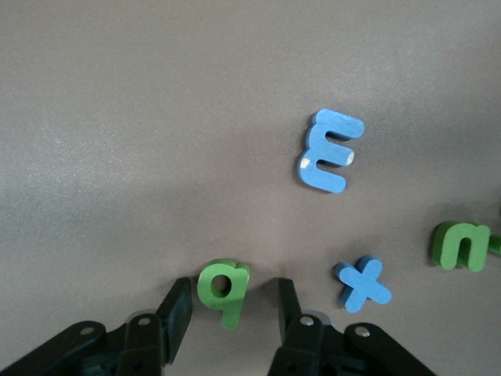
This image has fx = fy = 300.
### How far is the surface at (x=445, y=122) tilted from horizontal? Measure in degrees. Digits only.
0

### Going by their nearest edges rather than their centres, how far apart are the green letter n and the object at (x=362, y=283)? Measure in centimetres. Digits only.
2.7

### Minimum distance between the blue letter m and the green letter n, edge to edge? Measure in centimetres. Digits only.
5.5

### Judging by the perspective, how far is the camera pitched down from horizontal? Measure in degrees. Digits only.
84

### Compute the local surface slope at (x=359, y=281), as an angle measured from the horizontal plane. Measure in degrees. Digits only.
1

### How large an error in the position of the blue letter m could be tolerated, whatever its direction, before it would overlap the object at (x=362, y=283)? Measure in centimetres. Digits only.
3.5

